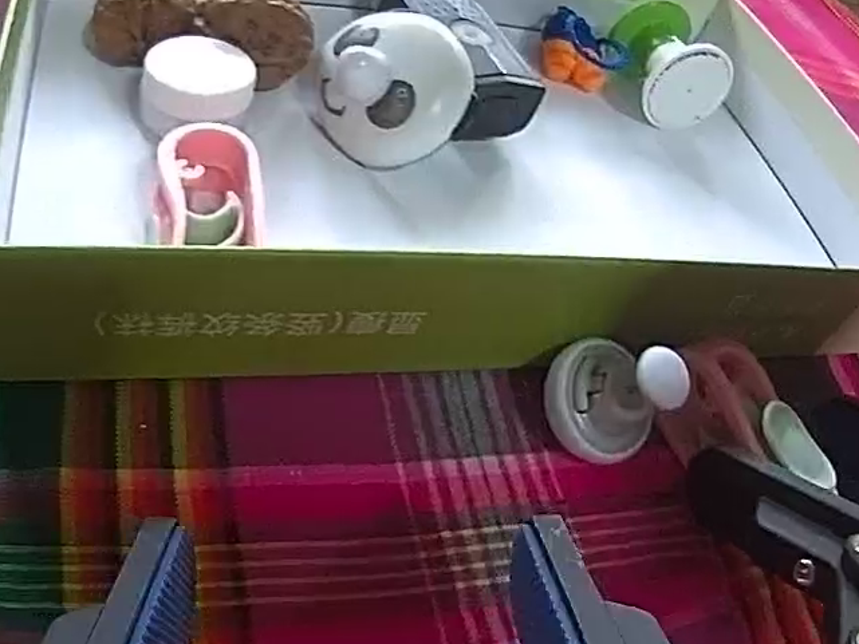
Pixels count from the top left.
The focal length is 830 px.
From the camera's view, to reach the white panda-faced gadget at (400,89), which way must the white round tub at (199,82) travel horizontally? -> right
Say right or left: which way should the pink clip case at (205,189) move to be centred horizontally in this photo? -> right
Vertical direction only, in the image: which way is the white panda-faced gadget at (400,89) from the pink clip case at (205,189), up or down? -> up
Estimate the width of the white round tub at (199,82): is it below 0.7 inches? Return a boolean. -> False
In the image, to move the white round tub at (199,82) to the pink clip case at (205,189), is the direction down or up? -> down
